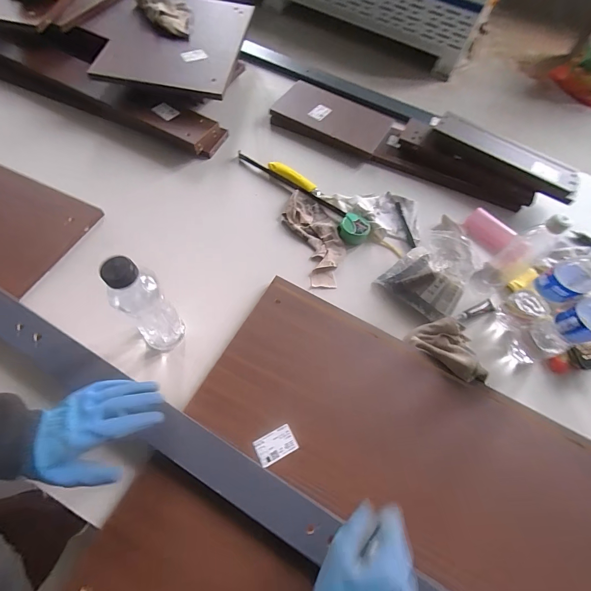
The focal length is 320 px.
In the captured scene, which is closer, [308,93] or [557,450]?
[557,450]

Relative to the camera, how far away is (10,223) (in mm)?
671

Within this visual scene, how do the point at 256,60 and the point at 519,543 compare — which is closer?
the point at 519,543

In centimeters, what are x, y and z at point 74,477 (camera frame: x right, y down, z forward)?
(-26.8, 22.1, 38.6)

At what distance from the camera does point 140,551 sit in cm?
43.4

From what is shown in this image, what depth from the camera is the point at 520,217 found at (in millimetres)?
826

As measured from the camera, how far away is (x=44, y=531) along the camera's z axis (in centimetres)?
41.8

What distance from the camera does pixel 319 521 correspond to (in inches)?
17.51

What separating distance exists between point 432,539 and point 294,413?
0.265 metres

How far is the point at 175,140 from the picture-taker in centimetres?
77.8

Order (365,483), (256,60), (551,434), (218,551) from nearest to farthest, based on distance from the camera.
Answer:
(218,551) < (365,483) < (551,434) < (256,60)

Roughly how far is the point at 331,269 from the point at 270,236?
0.542 feet

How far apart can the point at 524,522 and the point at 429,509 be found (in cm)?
14.9

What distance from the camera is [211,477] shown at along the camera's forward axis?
1.526 ft

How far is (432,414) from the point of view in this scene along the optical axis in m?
0.534

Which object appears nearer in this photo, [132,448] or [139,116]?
[132,448]

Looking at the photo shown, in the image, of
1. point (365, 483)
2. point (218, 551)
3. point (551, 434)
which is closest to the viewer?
point (218, 551)

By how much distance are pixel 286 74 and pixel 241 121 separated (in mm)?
356

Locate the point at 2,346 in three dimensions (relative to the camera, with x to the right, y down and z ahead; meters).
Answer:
(-0.496, 0.086, 0.540)

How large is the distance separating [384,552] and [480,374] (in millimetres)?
362

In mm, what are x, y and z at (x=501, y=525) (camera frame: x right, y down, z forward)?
(307, 344, 476)

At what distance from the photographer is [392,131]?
0.920 metres

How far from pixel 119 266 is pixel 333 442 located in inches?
16.25
